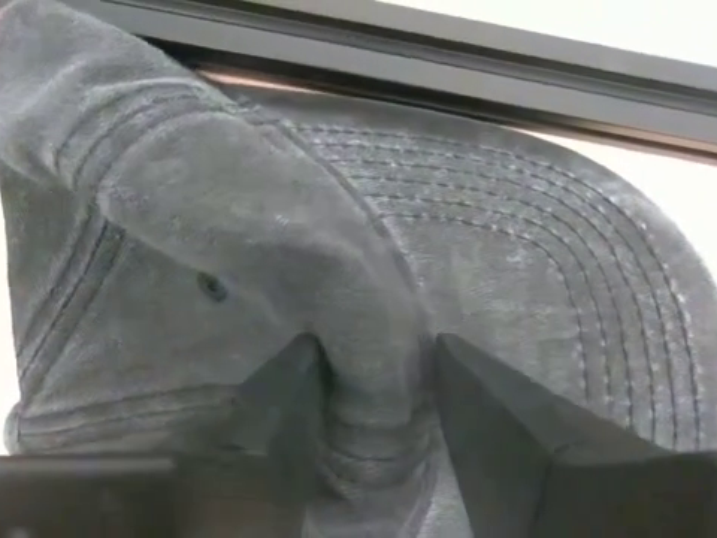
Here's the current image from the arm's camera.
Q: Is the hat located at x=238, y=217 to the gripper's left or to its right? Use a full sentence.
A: Aligning the TCP with the hat located at x=238, y=217 requires a shift to the left.
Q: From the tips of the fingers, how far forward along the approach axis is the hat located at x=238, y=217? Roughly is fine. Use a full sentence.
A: The hat located at x=238, y=217 lies ahead of the gripper tips, along the gripper axis, by 0.01 m.
